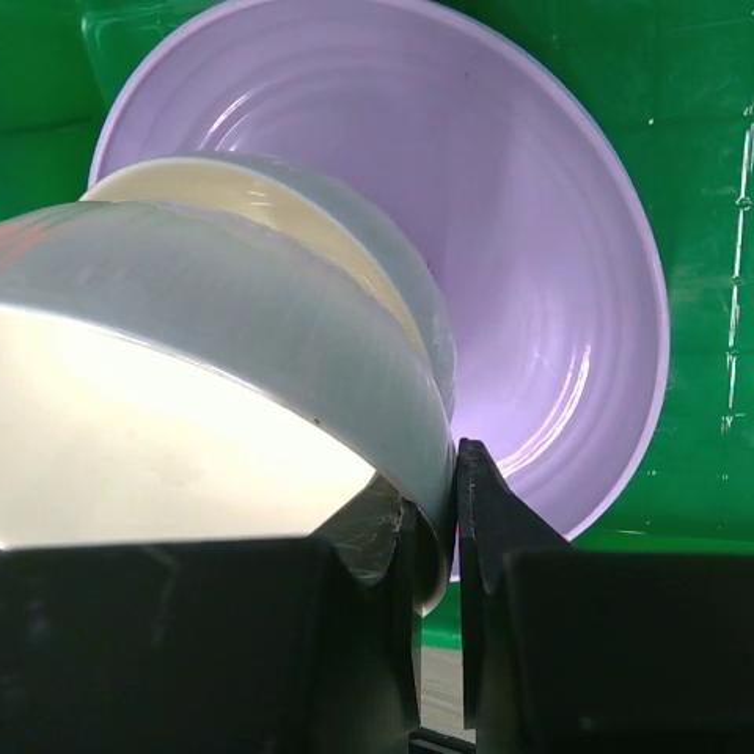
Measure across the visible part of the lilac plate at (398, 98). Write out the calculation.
Real size: about 16.4 cm
Edges: (184, 26), (663, 382)
Size in the image = sqrt((663 - 184)^2 + (382 - 26)^2) = 597 px
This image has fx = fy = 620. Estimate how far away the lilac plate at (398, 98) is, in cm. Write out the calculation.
Depth = focal length * real size / size in the image = 620 * 16.4 / 597 = 17.0 cm
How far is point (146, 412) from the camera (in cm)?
15.2
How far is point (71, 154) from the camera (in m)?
0.21
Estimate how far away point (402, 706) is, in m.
0.09
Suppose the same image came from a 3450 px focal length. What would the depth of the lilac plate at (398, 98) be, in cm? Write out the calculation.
Depth = focal length * real size / size in the image = 3450 * 16.4 / 597 = 94.8 cm
